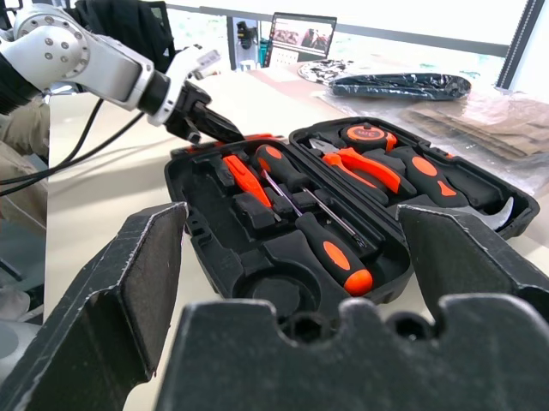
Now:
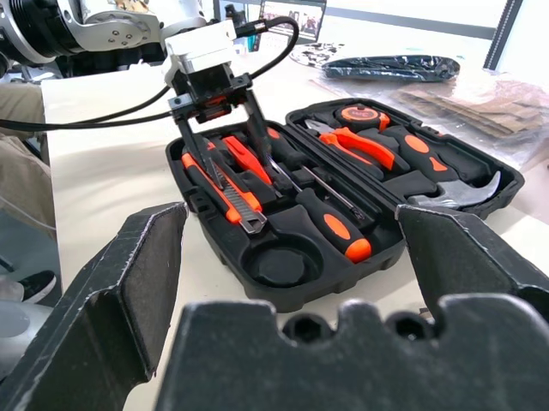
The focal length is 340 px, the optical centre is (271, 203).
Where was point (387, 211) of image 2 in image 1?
[391, 239]
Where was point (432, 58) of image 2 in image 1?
[442, 76]
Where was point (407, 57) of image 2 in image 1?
[415, 75]
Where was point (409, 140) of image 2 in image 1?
[417, 162]
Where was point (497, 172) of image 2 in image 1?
[510, 198]
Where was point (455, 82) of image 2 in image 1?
[466, 101]
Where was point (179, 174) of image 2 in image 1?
[176, 194]
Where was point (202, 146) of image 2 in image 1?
moved
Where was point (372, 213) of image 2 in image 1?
[375, 241]
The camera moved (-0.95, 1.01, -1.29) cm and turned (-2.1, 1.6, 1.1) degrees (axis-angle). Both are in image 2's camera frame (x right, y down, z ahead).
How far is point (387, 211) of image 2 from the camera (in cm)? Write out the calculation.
Same point in image 1: (391, 239)
Lens distortion: small
Corrected for the turn = (391, 239) rotated by (2.1, -1.6, -1.1) degrees = (381, 224)
Parallax in y = 224 − 211 = 13 px
Pixels from centre = 224 − 203 = 21 px
Depth = (focal length × move down − pixels from centre × move ahead) ÷ parallax = (340 × 1.01 − 21 × (-1.29)) ÷ 13 = (343.4 − (-27.09)) ÷ 13 = 370.49 ÷ 13 = 28.5 cm
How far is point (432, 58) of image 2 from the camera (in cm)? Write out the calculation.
Same point in image 1: (442, 76)
Lens distortion: small
Corrected for the turn = (442, 76) rotated by (2.1, -1.6, -1.1) degrees = (430, 60)
Parallax in x = 430 − 432 = -2 px, too small to triangulate
Estimated depth ≈ 55.9 cm
